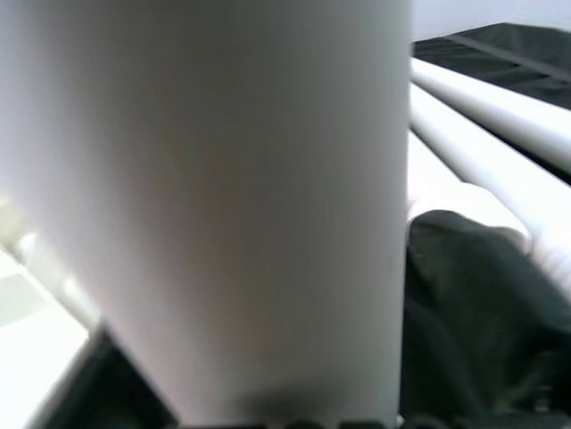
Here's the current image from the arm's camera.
Estimate, in the real 3D scene, the distance from the spot at (312, 70) to the spot at (385, 101). Answer in m. Return JSON. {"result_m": 0.015}
depth from camera for the spot at (239, 343)
Answer in m. Return JSON. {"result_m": 0.073}
How far does the spot at (67, 198) lie from the point of view of this shot (m)? Return JSON. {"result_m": 0.064}
Is the spot at (342, 148) less than 0.03 m from the camera? Return JSON. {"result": false}
What is the true 3D distance from the spot at (67, 198) to the spot at (219, 243) (m)? Return JSON. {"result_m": 0.029}
What's the camera depth reading for the spot at (219, 243) (m)? Return JSON. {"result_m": 0.064}
